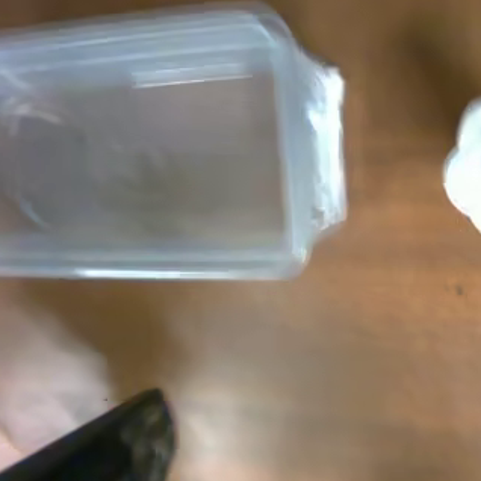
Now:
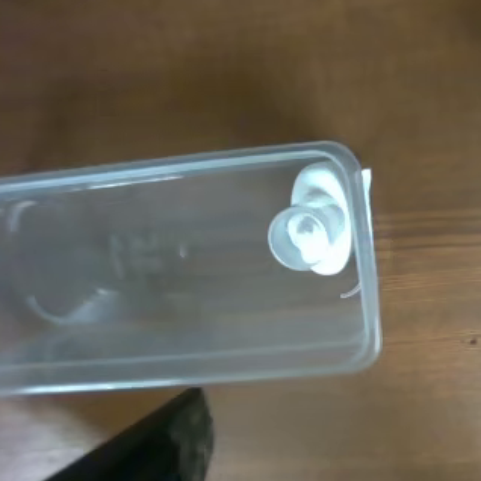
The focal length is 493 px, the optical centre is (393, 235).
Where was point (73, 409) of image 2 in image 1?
[62, 316]
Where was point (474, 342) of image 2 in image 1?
[460, 292]
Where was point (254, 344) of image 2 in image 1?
[228, 268]
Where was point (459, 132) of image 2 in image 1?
[459, 42]
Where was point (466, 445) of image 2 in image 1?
[443, 409]
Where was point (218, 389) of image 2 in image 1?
[191, 313]
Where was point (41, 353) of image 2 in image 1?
[33, 257]
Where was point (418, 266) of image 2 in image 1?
[403, 197]
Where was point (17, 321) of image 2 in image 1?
[14, 222]
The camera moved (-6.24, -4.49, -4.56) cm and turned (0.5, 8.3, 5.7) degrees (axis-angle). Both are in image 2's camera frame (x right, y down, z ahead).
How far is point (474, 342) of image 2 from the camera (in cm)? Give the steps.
Same point in image 1: (460, 292)
Lens distortion: small
Without the rotation = (460, 292) rotated by (-0.5, -8.3, -5.7) degrees = (394, 292)
Parallax in x = 394 - 474 = -80 px
Pixels from centre = 394 - 393 = 1 px
Depth = (focal length · move right - pixels from centre · move ahead) / parallax = (493 · (-6.24) - 1 · (-4.56)) / (-80) = (-3076.32 - (-4.56)) / (-80) = -3071.76 / (-80) = 38.4 cm
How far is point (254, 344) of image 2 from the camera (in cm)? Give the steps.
Same point in image 1: (228, 268)
Lens distortion: small
Without the rotation = (228, 268) rotated by (-0.5, -8.3, -5.7) degrees = (149, 295)
Parallax in x = 149 - 254 = -105 px
Pixels from centre = 149 - 393 = -244 px
Depth = (focal length · move right - pixels from centre · move ahead) / parallax = (493 · (-6.24) - (-244) · (-4.56)) / (-105) = (-3076.32 - 1112.64) / (-105) = -4188.96 / (-105) = 39.9 cm
